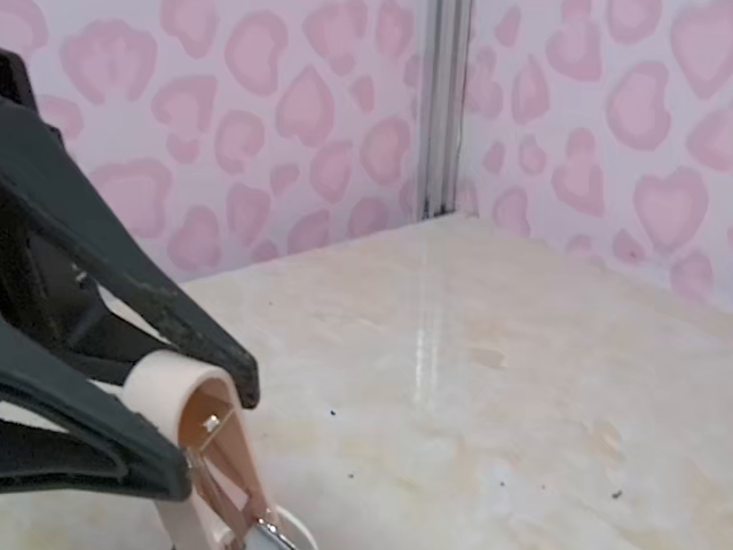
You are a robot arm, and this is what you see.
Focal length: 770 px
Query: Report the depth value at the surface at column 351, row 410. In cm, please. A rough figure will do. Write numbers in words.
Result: fifty-two centimetres
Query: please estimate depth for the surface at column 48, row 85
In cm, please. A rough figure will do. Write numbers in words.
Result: sixty-nine centimetres
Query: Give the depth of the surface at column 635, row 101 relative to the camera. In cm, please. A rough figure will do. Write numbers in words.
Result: seventy-six centimetres
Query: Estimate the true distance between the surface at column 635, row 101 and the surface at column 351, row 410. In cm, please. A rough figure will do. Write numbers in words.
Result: forty-two centimetres
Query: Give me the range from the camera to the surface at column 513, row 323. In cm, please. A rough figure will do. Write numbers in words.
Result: sixty-five centimetres
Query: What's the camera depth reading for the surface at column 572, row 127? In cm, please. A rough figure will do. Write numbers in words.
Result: eighty-two centimetres
